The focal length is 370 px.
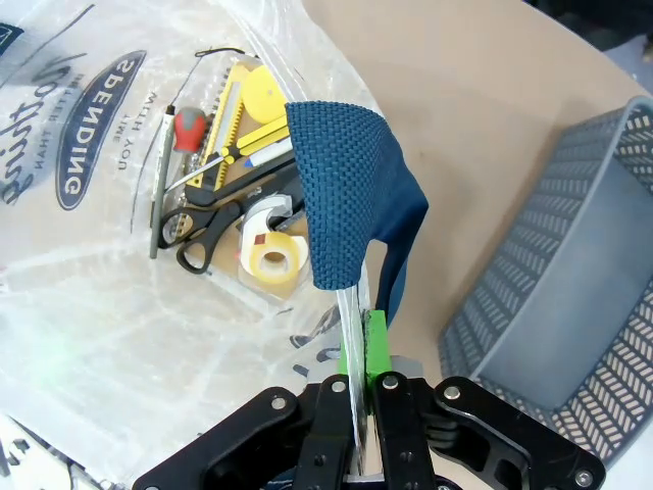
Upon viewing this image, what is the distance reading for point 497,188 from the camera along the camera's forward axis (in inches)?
12.36

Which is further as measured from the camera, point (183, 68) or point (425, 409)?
point (183, 68)

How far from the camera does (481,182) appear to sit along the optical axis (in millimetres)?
315

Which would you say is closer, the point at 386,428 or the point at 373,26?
the point at 386,428

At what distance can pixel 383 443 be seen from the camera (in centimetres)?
8.0

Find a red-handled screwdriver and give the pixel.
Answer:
(188, 128)

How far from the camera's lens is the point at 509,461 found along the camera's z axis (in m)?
0.07

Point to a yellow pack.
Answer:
(255, 98)

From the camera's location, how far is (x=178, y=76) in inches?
11.35

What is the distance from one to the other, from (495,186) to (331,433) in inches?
11.72

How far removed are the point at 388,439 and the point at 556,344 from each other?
35.0 cm

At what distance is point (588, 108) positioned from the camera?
0.28m

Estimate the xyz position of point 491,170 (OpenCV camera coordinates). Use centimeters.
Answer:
(15.6, -7.8, 31.2)

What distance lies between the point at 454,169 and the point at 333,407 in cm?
27.7

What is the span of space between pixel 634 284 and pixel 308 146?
411mm

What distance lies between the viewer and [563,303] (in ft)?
1.08

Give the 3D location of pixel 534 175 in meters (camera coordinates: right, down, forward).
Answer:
(0.200, -0.076, 0.305)

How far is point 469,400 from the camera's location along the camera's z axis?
0.09 m
